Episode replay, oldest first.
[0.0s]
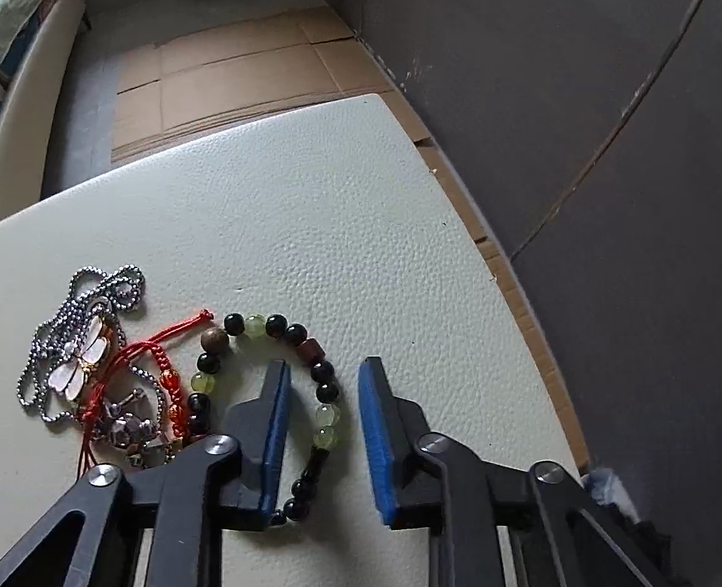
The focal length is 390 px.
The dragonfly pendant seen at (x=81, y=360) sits 10.9 centimetres from the camera.
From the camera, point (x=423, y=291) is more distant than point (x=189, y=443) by 3.1 centimetres.
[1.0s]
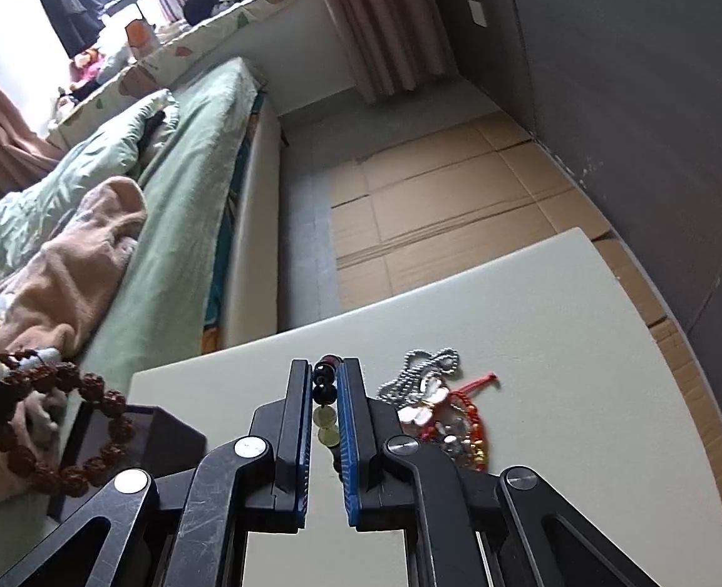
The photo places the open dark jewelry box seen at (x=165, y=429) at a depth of 23.0 centimetres.
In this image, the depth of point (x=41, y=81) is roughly 136.5 centimetres.
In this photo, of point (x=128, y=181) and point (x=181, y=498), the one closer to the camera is point (x=181, y=498).
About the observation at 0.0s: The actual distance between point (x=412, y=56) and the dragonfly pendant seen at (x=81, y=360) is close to 82.6 centimetres.
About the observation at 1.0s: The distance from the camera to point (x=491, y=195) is 95.6 centimetres.
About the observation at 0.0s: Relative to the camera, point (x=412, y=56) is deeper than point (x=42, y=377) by 59.4 centimetres.
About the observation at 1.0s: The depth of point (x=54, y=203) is 67.4 centimetres.
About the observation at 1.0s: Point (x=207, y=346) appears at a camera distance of 54.4 centimetres.
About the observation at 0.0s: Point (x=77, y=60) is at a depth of 81.1 centimetres.
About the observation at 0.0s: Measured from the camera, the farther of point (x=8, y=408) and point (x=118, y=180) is point (x=118, y=180).
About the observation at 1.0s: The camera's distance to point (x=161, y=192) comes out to 62.5 centimetres.
